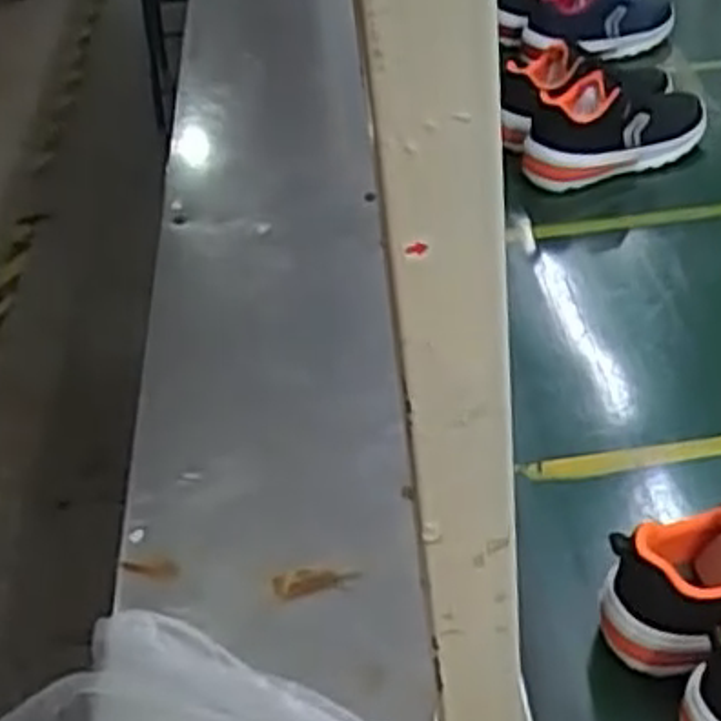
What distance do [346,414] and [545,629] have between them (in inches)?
9.65

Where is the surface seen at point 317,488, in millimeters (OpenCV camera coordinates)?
(-33, 100, 874)

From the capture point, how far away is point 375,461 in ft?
2.900

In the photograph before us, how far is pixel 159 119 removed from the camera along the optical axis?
258.1cm

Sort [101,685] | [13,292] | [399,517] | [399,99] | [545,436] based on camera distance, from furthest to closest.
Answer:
[13,292] → [545,436] → [399,517] → [101,685] → [399,99]

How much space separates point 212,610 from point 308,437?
0.197 meters

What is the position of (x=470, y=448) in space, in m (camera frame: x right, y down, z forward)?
(0.043, 0.034, 0.427)

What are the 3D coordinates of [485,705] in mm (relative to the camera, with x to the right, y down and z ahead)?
(61, 168, 540)

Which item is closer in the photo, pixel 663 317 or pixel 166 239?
pixel 663 317

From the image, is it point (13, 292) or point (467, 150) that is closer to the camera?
point (467, 150)

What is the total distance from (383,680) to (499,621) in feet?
0.834

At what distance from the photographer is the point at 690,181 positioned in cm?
127.1

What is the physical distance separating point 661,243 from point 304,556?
1.782 feet

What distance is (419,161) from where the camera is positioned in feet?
1.153

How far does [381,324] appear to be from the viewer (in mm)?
1015

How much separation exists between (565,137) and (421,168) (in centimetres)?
89.4

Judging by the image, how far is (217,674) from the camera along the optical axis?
703 mm

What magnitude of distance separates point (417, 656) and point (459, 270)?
0.424 m

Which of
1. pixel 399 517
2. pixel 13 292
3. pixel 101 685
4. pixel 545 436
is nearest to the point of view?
pixel 101 685

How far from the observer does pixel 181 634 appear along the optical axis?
744 mm

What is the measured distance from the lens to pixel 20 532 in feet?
6.016

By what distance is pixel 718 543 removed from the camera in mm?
726
